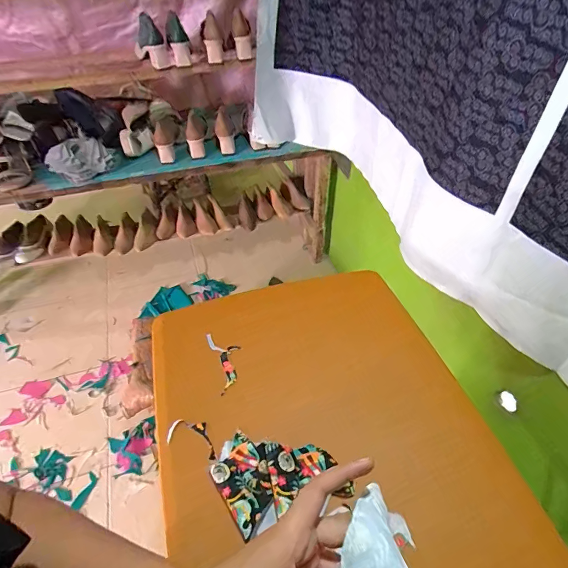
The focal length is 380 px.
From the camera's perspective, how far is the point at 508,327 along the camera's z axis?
775 millimetres

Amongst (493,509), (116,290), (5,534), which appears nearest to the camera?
(5,534)

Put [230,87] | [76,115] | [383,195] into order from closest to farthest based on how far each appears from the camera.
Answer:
[383,195]
[76,115]
[230,87]

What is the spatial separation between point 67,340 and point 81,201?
574 mm

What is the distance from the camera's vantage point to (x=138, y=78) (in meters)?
1.247

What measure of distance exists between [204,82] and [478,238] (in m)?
1.122

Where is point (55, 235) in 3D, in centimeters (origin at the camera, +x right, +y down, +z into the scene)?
(-92.5, -19.1, 162.6)

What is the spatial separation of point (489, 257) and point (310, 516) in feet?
2.270

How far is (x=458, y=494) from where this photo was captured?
0.547 metres

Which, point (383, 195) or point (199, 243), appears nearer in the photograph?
point (383, 195)

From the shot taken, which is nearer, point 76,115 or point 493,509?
point 493,509

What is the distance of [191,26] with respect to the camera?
1.379 m

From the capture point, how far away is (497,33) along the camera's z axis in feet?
1.938

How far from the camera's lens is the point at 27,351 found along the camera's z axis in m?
1.514

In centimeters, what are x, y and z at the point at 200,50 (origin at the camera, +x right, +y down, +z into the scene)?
(-26.6, -75.0, 129.7)

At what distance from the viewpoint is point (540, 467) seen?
813mm

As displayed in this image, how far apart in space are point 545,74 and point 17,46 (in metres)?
1.443

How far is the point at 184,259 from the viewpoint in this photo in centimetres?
173.9

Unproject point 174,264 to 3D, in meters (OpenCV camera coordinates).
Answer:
(-0.482, -0.083, 1.750)

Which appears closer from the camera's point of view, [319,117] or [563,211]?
[563,211]

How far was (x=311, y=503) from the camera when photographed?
0.238 metres

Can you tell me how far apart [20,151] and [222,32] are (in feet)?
2.310

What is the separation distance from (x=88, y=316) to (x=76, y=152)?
701mm
